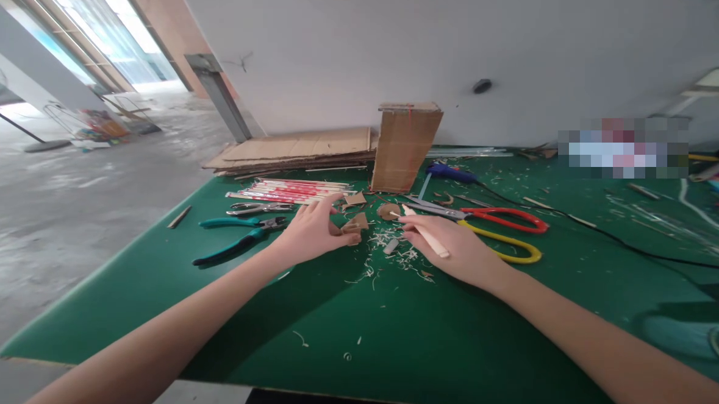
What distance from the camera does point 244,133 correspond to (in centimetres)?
54.4

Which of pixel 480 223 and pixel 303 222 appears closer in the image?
pixel 303 222

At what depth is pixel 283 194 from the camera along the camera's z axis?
16.10 inches

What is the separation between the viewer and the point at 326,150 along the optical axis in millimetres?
433

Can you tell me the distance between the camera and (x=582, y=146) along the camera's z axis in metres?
0.543

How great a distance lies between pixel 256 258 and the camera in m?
0.208

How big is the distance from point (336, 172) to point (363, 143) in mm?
372

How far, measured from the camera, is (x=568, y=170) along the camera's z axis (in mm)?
512

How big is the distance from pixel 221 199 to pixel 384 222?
0.358 m

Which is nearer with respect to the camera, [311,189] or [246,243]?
[246,243]

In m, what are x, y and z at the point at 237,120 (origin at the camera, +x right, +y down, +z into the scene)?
(-0.328, -0.286, 0.508)

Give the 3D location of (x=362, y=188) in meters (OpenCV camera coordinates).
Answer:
(0.006, -0.040, 0.434)

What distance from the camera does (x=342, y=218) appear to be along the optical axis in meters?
0.357

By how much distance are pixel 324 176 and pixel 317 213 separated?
56.8 centimetres

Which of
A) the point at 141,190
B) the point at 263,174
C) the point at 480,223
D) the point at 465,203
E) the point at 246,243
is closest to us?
the point at 246,243

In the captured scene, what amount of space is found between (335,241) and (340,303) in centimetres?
10.1

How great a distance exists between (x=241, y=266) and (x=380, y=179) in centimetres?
30.3

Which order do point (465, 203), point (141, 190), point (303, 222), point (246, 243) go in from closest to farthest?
point (303, 222)
point (246, 243)
point (465, 203)
point (141, 190)

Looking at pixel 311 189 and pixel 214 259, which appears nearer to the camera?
pixel 214 259

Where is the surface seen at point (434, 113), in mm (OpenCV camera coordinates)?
(102, -161, 279)

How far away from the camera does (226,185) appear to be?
0.447m

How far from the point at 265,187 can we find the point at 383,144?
0.930 ft

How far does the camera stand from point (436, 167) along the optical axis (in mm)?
470
